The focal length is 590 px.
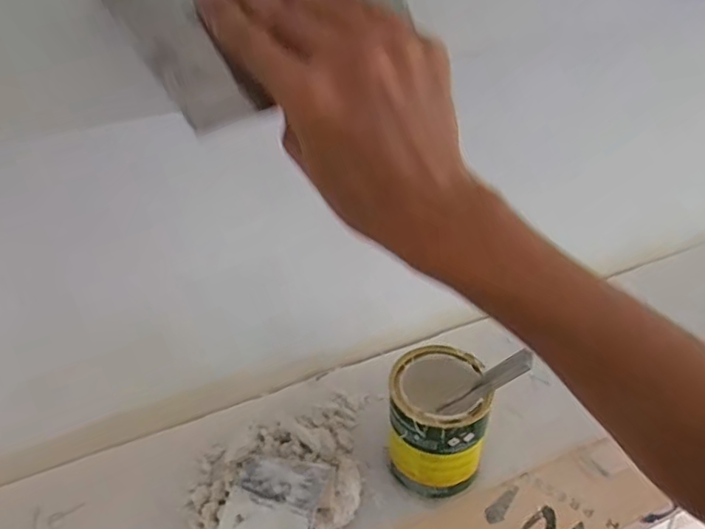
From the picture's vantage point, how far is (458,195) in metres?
0.265

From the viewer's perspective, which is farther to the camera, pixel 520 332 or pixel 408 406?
pixel 408 406

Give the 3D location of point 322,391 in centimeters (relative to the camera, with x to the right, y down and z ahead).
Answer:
(-3.9, 16.4, 75.9)

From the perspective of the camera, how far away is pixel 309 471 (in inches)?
23.48

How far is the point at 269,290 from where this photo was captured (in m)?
0.735

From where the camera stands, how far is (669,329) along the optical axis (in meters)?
0.292

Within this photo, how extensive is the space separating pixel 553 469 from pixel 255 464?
328 mm

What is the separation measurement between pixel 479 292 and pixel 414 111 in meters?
0.091

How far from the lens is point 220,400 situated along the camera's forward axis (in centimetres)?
77.5

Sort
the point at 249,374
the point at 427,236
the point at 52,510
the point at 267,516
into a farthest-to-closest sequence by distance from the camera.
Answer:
the point at 249,374 → the point at 52,510 → the point at 267,516 → the point at 427,236

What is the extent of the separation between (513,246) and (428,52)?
97 mm

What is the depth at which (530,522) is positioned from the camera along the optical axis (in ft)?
2.025

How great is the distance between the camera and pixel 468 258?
0.272 meters

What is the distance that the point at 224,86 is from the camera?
10.30 inches

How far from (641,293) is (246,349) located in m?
0.598

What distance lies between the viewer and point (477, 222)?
0.270m

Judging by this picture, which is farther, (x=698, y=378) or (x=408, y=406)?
(x=408, y=406)

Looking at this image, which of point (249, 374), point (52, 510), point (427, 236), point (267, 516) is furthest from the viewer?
point (249, 374)

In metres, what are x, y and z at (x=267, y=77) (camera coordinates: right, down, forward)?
(-0.035, -0.077, 0.242)

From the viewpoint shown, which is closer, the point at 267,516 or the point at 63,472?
the point at 267,516

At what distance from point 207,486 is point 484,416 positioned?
0.310 metres

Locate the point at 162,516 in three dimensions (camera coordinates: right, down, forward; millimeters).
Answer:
(-203, 270, 629)

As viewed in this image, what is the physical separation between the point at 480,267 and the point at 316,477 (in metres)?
0.395
